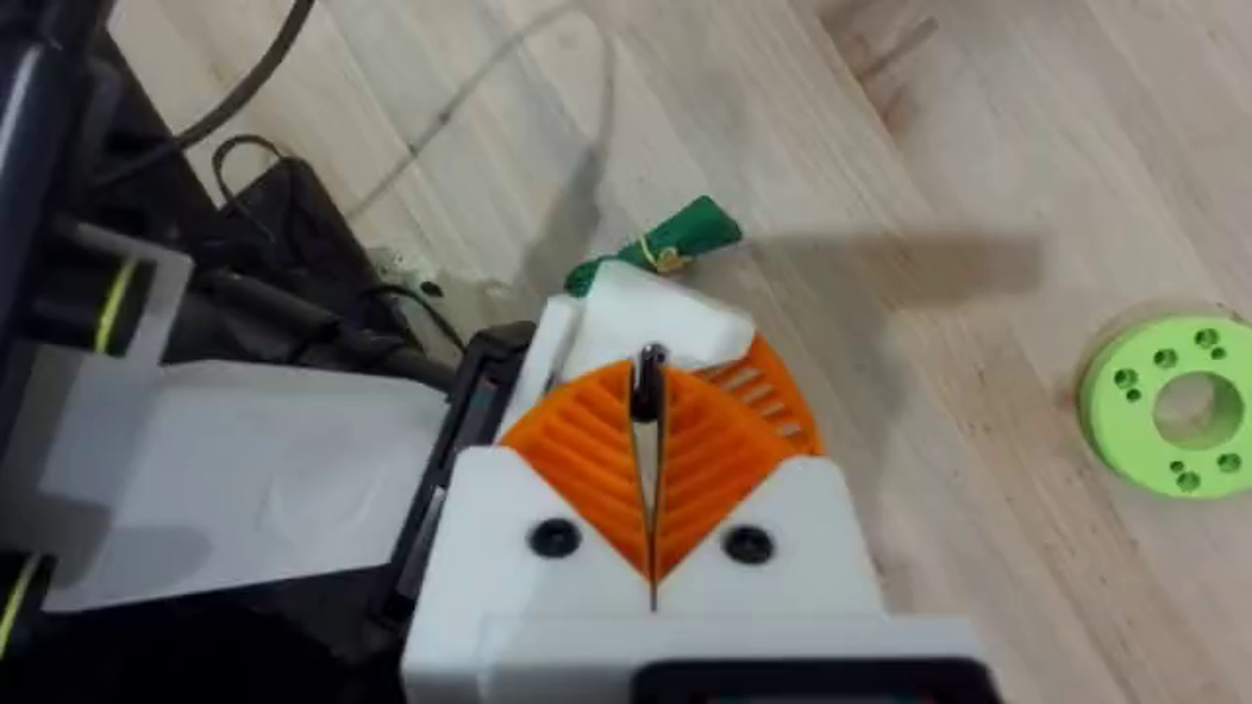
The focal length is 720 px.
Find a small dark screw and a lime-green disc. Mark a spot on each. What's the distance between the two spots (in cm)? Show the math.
Small dark screw: at (554, 536), depth ~ 14.5 cm
Lime-green disc: at (1194, 466), depth ~ 34.0 cm
Offset in the image plane ~ 28.3 cm
Depth offset = 34.0 - 14.5 = 19.5 cm
Total distance = sqrt(offset in the image plane**2 + depth offset**2) = sqrt(28.3**2 + 19.5**2) = 34.4 cm
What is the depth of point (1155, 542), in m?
0.37
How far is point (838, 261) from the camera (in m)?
0.38
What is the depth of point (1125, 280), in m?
0.35
